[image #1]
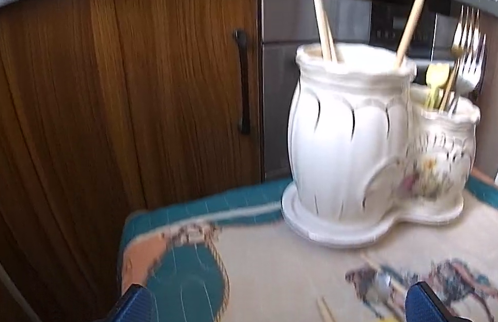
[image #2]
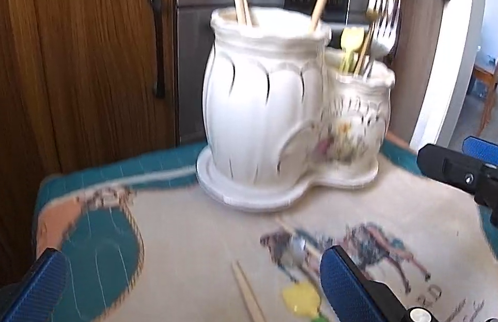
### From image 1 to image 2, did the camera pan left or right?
right

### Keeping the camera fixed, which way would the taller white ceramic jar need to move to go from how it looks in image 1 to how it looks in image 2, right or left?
left

